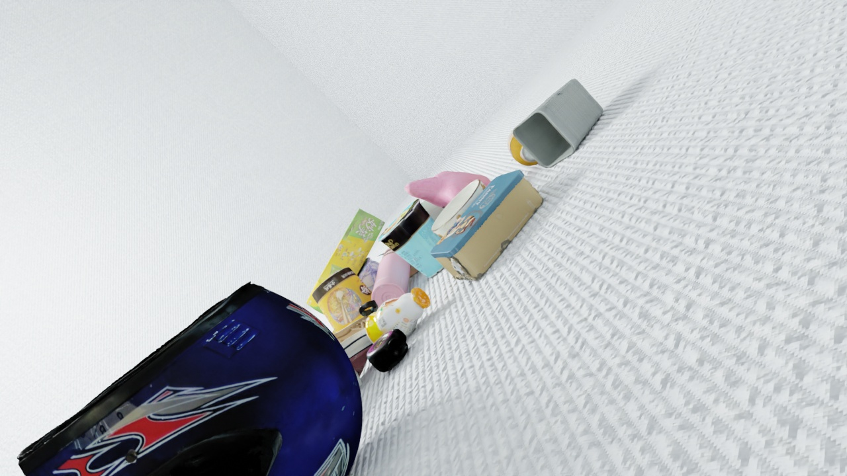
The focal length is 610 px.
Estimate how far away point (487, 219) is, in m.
0.852
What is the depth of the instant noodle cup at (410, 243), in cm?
112.8
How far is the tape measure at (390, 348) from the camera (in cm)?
84.6
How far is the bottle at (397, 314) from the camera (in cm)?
91.1
